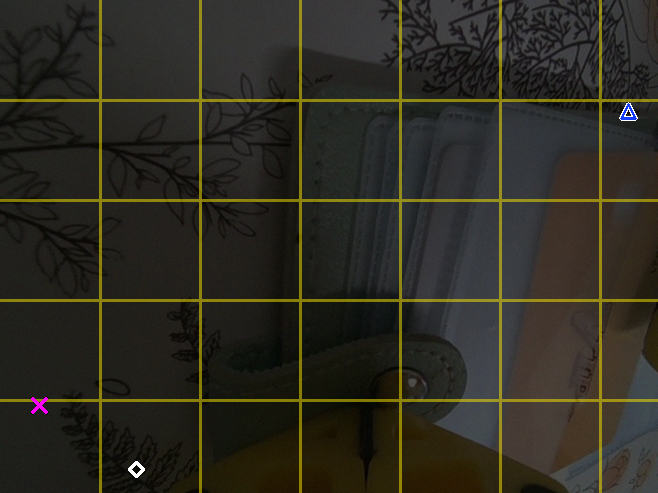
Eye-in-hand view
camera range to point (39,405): 3 inches
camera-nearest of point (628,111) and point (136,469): Point (136,469)
